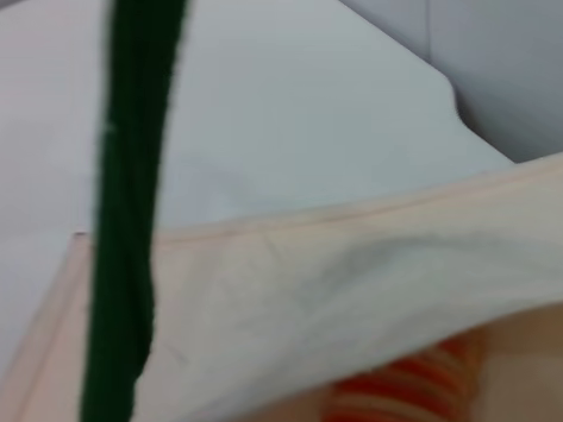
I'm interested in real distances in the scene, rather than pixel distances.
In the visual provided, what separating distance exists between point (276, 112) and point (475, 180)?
165 mm

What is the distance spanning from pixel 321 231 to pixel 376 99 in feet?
0.460

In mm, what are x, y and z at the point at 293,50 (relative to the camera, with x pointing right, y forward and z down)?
(10, 587, -129)

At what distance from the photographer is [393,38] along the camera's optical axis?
0.572 meters

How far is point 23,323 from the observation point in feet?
1.405

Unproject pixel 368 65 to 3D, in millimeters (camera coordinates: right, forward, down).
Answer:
(66, 551, -110)

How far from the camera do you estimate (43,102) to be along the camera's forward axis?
0.605 metres

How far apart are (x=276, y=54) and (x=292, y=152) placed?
12.7 centimetres

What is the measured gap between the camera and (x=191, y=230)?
0.451m

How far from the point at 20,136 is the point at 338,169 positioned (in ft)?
0.867

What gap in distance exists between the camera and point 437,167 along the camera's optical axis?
1.489 feet

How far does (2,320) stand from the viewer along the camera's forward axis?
1.426ft

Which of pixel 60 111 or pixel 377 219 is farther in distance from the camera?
pixel 60 111

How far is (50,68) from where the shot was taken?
2.114ft

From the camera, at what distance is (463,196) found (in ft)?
1.391

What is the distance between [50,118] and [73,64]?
0.077m

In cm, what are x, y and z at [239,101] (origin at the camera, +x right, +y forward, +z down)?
(-3.1, 55.1, -8.3)

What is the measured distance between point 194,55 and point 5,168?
0.177 metres

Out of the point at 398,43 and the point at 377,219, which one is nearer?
the point at 377,219

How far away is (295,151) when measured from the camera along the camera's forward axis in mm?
495
